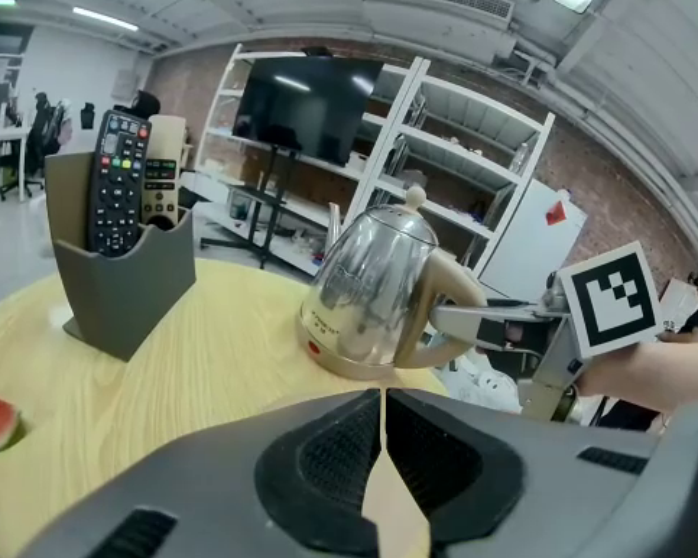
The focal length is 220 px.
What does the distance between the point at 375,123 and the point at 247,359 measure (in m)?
1.68

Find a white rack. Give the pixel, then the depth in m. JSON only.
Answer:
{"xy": [460, 190], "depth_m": 1.770}

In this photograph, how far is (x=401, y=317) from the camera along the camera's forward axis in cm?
22.8

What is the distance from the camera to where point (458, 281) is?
19.8cm

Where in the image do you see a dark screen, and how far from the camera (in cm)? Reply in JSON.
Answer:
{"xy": [305, 109], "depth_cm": 128.3}

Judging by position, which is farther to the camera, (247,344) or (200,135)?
(200,135)

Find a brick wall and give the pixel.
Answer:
[640, 210]

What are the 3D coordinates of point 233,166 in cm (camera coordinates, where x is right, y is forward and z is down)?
(-113.2, 189.1, -106.7)

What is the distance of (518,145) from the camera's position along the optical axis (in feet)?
4.35

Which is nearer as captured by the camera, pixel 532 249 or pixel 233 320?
pixel 233 320

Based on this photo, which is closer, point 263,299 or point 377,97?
point 263,299

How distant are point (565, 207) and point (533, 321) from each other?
5.571 feet

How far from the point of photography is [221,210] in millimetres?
2289

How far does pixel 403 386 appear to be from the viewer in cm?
25.9

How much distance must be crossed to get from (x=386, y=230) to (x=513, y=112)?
5.424 ft

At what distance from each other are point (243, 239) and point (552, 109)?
3.27m

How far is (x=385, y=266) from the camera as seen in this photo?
215mm

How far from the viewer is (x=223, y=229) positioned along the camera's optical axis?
2.20 metres

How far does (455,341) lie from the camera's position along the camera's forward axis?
20.9cm

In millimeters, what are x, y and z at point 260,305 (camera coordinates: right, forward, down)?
(-126, 303, 37)
